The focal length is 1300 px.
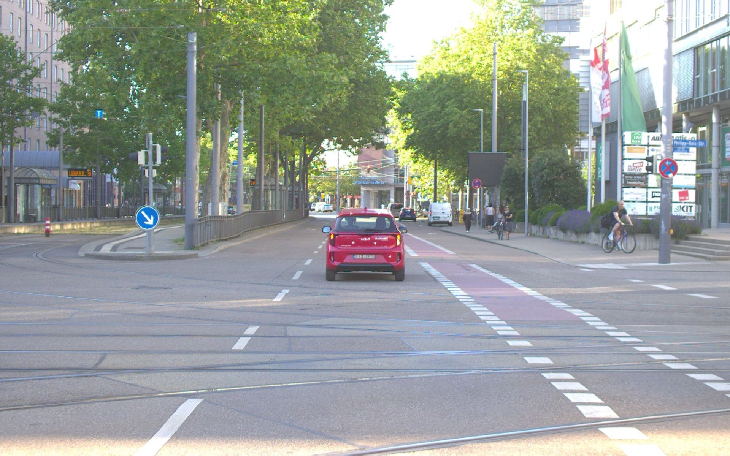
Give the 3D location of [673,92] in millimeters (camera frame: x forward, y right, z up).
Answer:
(72596, 17341, 7273)

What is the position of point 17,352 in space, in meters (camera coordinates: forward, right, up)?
(13.48, -3.57, -1.33)

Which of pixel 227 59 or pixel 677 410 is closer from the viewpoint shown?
pixel 677 410

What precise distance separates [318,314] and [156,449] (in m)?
10.3

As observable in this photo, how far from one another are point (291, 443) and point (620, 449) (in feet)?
7.00

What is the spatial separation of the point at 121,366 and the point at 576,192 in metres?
55.2

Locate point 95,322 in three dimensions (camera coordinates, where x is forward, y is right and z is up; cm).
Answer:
(1694, -347, -127)

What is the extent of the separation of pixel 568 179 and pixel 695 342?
5108 cm

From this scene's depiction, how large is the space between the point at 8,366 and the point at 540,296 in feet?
42.3

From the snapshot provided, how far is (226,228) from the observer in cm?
4536

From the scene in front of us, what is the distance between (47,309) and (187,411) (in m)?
9.52

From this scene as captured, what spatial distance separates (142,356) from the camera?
13.3 m

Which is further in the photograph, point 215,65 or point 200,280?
point 215,65

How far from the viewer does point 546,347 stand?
14.7 m

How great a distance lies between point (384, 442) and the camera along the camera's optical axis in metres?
8.63

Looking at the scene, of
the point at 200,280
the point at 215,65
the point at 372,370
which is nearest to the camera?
the point at 372,370

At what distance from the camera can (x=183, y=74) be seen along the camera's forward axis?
4281cm

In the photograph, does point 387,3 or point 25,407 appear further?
point 387,3

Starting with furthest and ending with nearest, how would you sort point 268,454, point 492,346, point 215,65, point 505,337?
point 215,65 > point 505,337 > point 492,346 > point 268,454

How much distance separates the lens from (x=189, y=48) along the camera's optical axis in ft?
138

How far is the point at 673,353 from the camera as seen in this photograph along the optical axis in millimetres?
14245

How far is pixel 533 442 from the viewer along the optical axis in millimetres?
8757

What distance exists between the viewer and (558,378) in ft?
39.0
